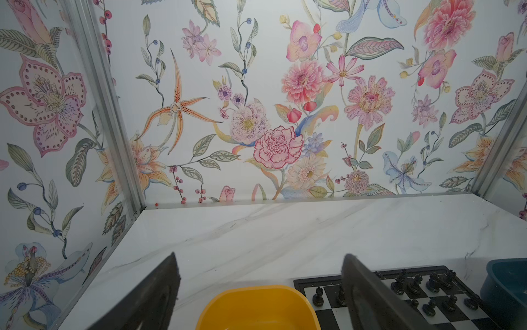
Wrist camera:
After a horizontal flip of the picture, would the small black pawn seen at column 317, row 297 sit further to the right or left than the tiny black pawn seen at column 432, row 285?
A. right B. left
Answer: A
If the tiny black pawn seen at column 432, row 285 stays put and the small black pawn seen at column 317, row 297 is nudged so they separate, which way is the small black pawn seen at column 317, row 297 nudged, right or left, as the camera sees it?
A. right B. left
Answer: B
